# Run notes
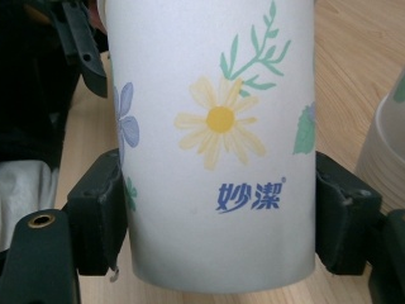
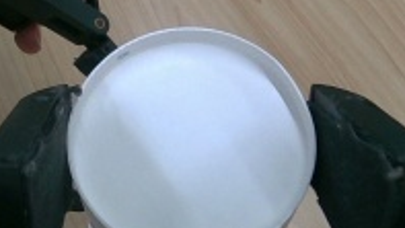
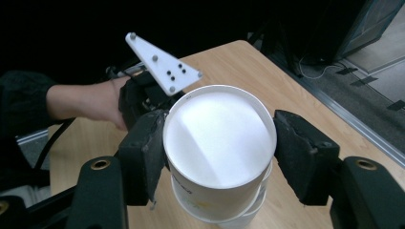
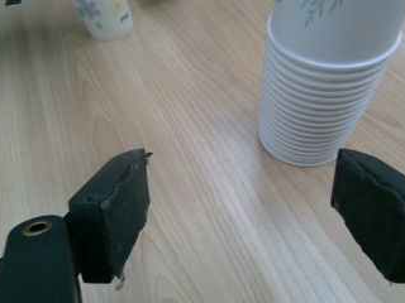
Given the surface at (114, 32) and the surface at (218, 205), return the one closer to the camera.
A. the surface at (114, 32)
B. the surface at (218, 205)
B
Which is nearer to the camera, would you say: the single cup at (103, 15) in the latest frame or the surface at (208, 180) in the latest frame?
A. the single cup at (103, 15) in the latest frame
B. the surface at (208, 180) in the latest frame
B
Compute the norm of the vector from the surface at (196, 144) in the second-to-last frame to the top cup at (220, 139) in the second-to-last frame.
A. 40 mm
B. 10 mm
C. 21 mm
B
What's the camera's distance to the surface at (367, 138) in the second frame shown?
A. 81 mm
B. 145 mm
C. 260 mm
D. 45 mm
A
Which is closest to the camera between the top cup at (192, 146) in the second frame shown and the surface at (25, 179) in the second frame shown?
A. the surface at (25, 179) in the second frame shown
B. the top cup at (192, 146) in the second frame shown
A
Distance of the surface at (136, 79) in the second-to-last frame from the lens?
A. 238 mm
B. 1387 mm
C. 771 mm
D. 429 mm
A
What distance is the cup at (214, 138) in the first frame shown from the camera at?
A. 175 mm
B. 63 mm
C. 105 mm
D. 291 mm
B
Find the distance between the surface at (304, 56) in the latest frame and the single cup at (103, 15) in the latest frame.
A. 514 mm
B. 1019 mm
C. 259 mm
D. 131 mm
C
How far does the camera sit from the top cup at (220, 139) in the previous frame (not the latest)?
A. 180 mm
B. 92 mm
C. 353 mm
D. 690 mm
B
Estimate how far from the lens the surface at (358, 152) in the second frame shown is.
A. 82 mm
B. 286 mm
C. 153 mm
A
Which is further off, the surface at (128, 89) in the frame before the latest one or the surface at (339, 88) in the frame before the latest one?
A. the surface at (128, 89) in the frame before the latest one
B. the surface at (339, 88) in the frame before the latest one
B
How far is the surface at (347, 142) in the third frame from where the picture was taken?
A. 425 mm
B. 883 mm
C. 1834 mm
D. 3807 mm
A
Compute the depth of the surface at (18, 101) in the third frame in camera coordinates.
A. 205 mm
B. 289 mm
B
